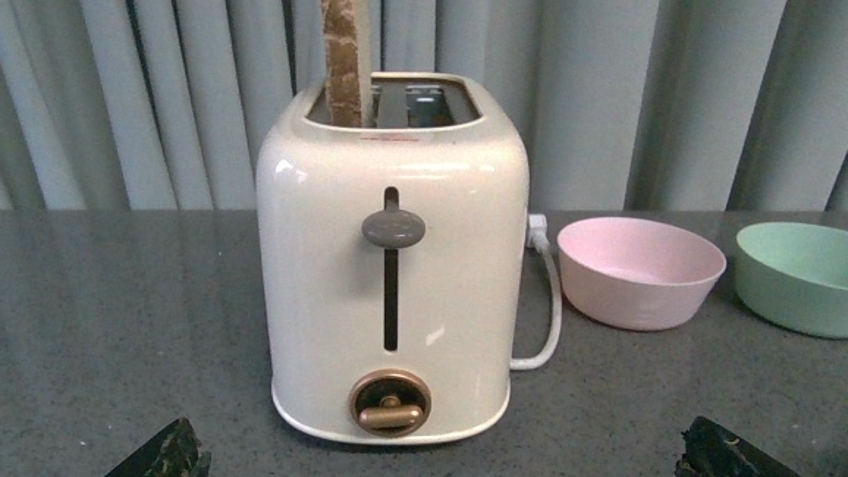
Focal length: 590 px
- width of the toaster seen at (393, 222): 0.116 m.
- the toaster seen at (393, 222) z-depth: 0.216 m.
